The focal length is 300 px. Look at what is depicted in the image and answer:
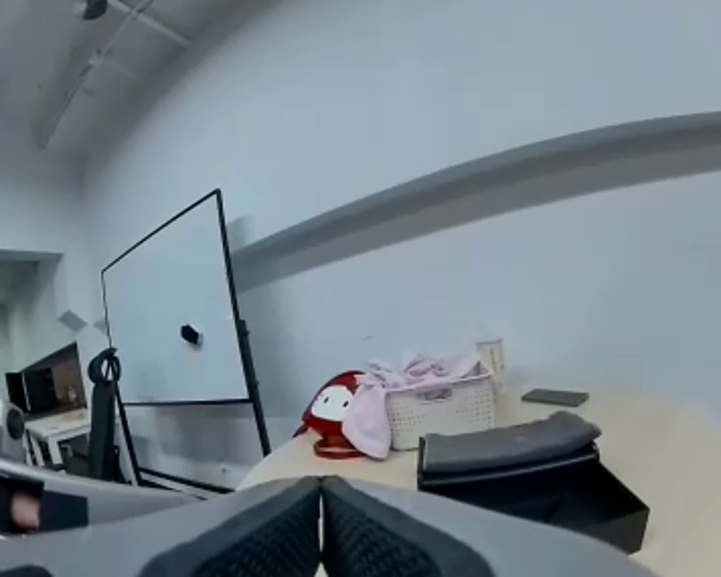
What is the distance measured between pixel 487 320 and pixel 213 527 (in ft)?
3.537

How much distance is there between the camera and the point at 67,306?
1781mm

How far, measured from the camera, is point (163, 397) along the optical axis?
4.178ft

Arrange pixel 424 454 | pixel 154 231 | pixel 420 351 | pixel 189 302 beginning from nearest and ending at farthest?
pixel 424 454
pixel 420 351
pixel 189 302
pixel 154 231

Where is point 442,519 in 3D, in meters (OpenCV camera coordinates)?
(0.023, 0.059, 0.066)

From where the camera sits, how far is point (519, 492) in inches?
12.99

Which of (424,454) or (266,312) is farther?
(266,312)

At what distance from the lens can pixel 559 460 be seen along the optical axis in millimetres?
321

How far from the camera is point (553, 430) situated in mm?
380

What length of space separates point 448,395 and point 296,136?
1.135 metres

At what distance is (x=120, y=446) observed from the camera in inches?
58.38

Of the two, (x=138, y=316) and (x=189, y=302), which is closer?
(x=189, y=302)

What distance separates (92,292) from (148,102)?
1540 millimetres

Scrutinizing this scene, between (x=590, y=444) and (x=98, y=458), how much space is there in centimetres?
151.7

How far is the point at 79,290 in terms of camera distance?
6.224 ft

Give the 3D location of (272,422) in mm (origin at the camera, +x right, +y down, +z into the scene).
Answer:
(-417, 641, 1335)

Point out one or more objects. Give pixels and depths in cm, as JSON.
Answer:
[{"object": "box", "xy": [529, 480], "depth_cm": 32.5}]

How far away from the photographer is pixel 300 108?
120.9cm
